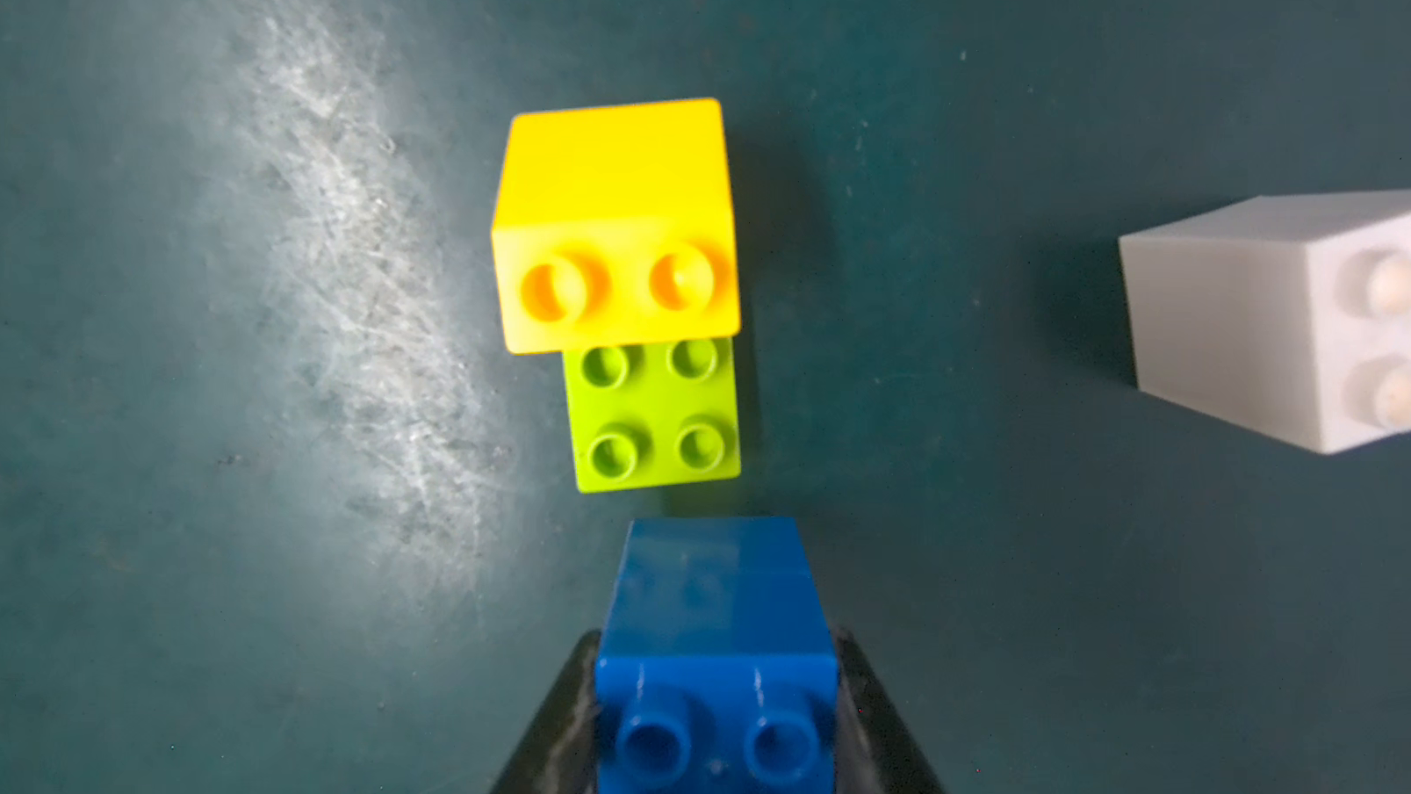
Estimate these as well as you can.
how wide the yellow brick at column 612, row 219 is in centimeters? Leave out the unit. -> 3
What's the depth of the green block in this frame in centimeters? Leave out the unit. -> 10
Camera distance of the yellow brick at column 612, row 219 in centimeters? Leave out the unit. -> 8
